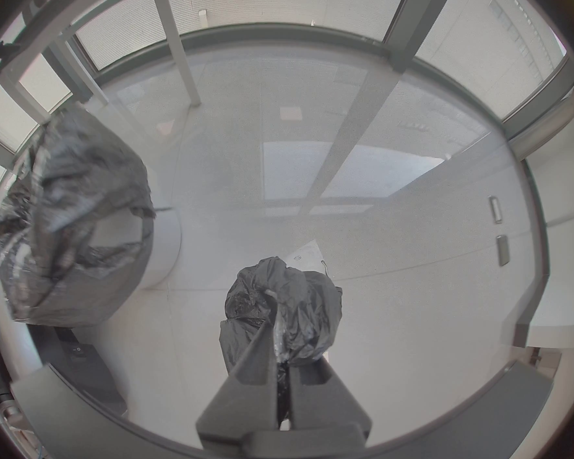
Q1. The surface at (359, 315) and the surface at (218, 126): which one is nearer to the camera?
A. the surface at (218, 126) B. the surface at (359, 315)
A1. B.

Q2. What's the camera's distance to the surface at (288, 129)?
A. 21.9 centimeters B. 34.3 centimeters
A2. B.

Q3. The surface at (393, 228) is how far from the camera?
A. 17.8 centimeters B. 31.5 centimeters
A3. B.

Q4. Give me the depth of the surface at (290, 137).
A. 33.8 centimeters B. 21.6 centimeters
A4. A.

